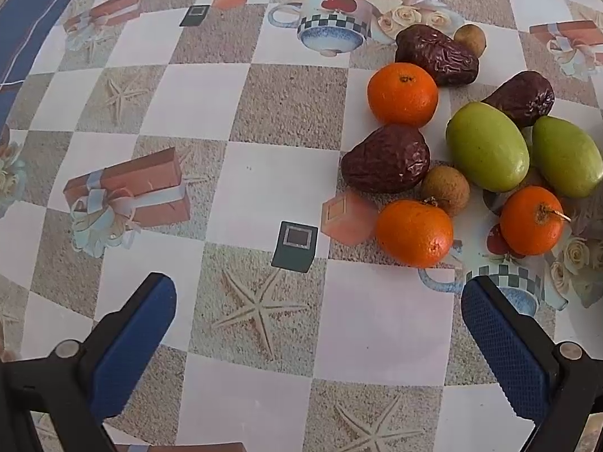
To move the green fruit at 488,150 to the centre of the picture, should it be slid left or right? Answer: left
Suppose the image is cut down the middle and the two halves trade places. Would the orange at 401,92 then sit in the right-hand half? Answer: no
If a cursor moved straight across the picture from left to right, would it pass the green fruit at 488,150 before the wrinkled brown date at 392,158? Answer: no
